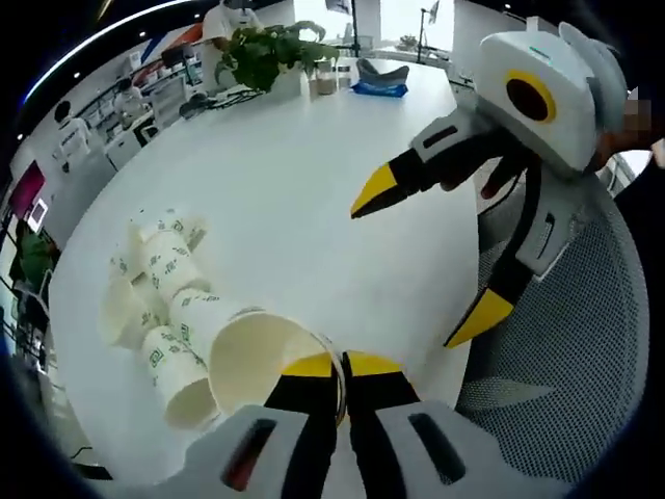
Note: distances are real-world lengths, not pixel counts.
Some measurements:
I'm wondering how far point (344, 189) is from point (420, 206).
10.8cm.
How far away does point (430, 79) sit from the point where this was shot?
79.4cm.
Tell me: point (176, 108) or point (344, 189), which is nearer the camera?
Point (344, 189).
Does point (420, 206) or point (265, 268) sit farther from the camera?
Point (420, 206).
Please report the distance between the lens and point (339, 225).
26.8cm.
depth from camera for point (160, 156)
48.6cm.
